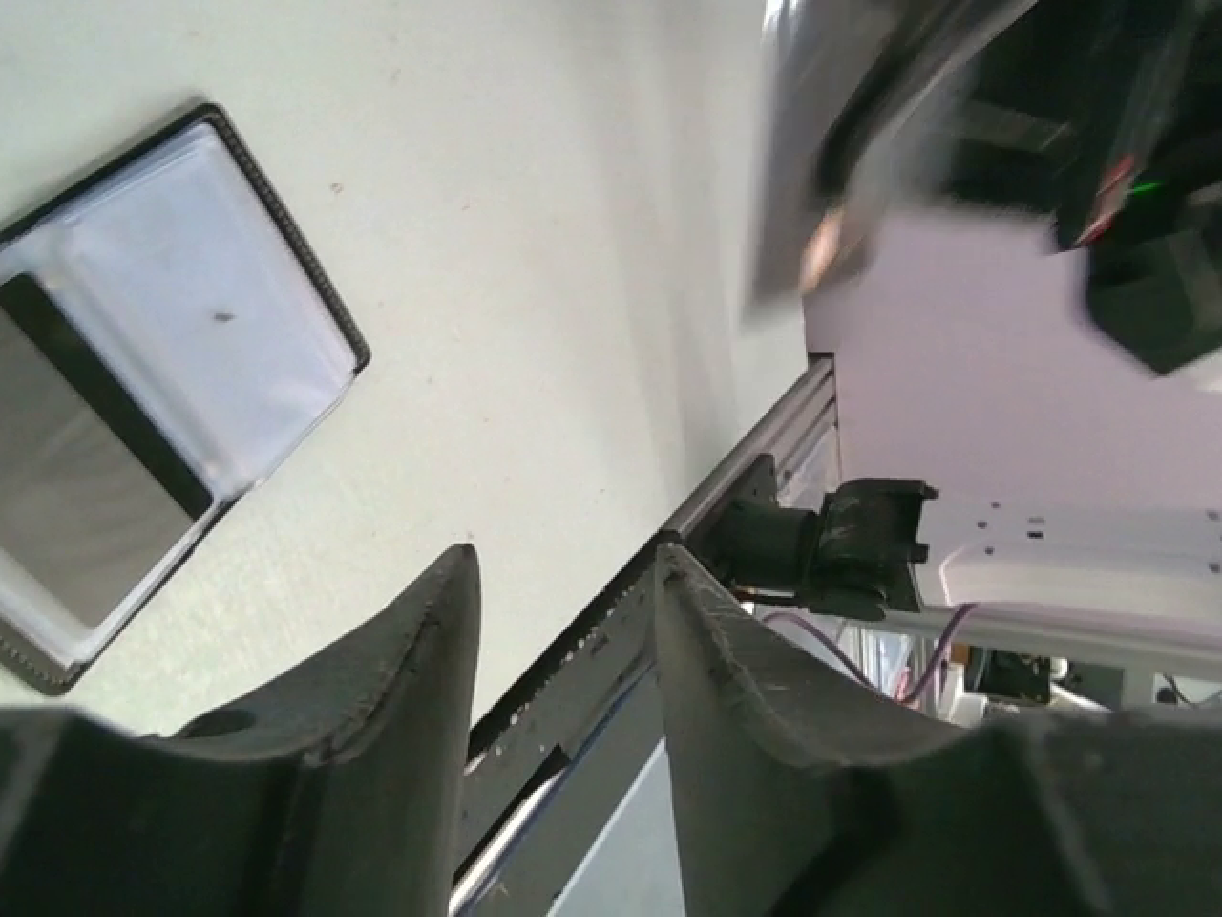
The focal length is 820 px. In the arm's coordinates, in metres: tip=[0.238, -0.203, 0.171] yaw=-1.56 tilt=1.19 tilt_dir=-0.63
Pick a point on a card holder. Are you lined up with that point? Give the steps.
Card holder: pixel (20, 434)
Going straight down, the gripper lands at: (113, 513)
Gap right in the image ≈ -0.023 m
Gap up in the image ≈ 0.023 m
Image right, in the arm's axes = (cos(yaw), sin(yaw)) = (cos(-1.56), sin(-1.56)) = (0.011, -1.000)
Image up, in the arm's axes = (-sin(yaw), cos(yaw)) = (1.000, 0.011)
Move = gap right × image right + gap up × image up = -0.023 × (0.011, -1.000) + 0.023 × (1.000, 0.011) = (0.023, 0.023) m
Goal = tip + move = (0.238, -0.203) + (0.023, 0.023) = (0.261, -0.180) m
Distance to move = √(0.023² + 0.023²) = 0.033 m
Lined up (within 0.02 m)? 0.033 ≥ 0.02, so no
